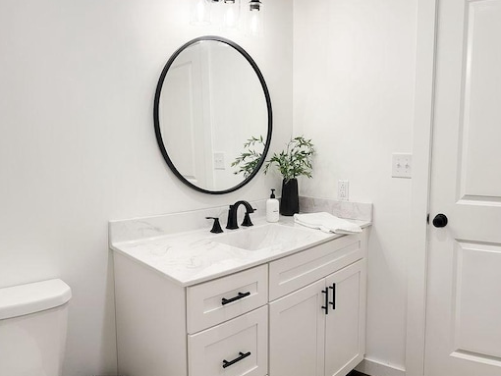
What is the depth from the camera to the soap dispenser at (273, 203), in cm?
240.0
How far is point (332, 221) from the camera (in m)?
2.246
